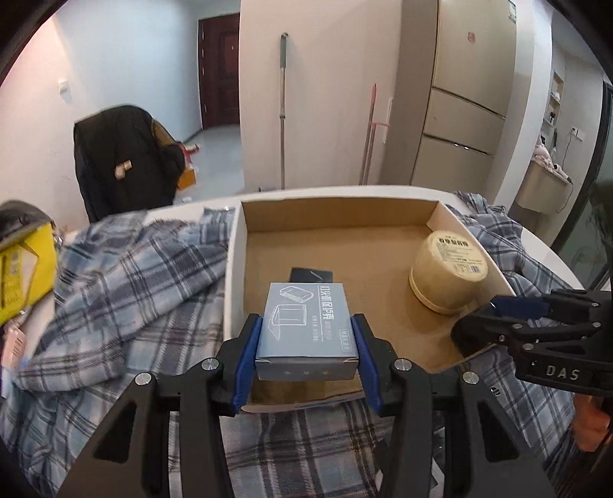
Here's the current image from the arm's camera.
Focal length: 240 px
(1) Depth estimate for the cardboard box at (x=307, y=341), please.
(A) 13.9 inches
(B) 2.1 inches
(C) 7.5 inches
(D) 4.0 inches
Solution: (D) 4.0 inches
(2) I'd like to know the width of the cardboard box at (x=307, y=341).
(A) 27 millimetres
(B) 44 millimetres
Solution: (B) 44 millimetres
